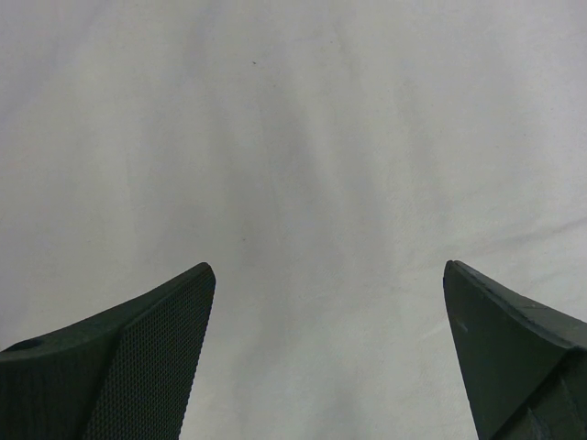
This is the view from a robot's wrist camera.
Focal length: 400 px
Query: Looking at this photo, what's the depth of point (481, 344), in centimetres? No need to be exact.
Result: about 11 cm
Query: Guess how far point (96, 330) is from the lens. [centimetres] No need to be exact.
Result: about 9 cm
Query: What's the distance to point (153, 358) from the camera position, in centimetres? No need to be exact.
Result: about 10 cm
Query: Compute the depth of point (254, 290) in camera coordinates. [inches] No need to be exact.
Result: about 11 in
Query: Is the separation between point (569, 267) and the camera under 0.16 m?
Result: nope
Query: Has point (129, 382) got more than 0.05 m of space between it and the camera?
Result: yep
